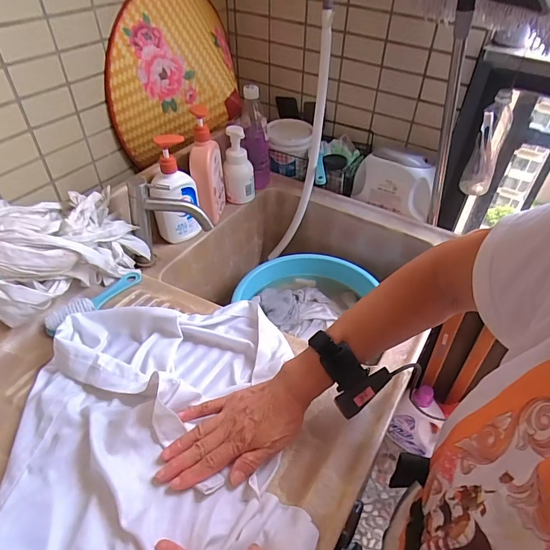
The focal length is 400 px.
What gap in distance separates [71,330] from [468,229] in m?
0.954

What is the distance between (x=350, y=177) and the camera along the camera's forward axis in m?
1.042

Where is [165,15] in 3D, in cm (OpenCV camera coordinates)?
(-21.7, -51.9, 89.0)

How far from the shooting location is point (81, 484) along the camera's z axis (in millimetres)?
417

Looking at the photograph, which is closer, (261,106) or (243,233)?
(243,233)

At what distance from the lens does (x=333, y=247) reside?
102.5 centimetres

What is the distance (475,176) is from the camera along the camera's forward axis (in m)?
0.940

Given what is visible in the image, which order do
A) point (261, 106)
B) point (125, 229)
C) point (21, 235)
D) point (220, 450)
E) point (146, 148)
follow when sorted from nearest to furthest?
point (220, 450)
point (21, 235)
point (125, 229)
point (146, 148)
point (261, 106)

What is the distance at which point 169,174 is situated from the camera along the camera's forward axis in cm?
80.7

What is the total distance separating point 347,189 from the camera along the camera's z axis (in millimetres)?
1029

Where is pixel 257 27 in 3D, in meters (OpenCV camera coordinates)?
(-0.039, -0.608, 1.075)

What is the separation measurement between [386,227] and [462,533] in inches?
30.20

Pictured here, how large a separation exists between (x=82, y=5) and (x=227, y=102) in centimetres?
30.4

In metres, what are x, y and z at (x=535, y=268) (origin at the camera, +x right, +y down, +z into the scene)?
(0.191, -0.004, 0.286)

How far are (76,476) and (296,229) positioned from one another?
30.79 inches

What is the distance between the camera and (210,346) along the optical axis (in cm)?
56.9

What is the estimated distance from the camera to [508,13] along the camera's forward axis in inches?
25.69

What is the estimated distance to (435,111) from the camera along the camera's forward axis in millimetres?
938

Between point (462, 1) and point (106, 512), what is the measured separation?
34.76 inches

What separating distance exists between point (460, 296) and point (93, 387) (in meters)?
0.448

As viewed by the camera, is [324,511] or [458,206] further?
[458,206]

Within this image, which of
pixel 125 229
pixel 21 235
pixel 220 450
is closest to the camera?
pixel 220 450

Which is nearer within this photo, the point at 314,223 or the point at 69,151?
the point at 69,151
